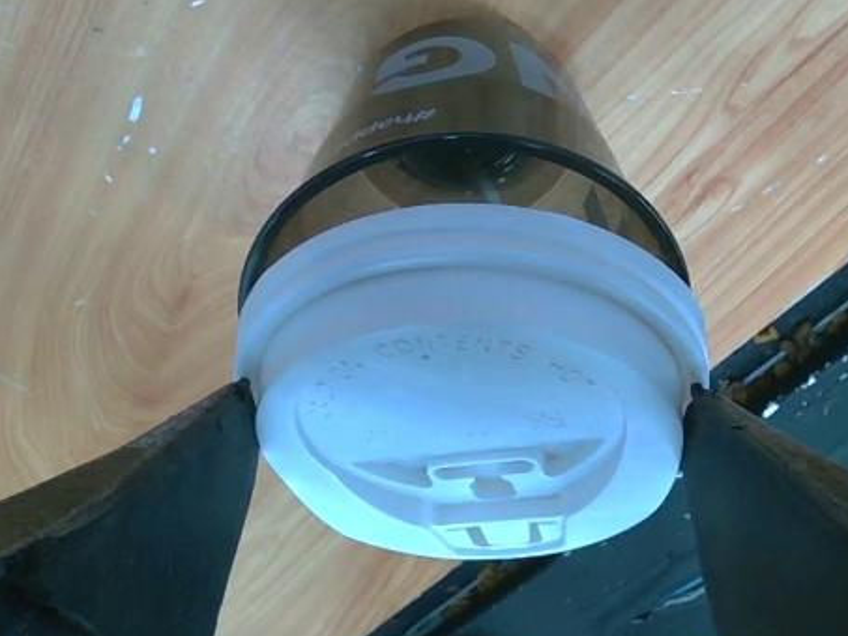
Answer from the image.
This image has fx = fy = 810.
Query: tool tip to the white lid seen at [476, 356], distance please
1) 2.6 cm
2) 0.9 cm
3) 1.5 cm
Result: 1)
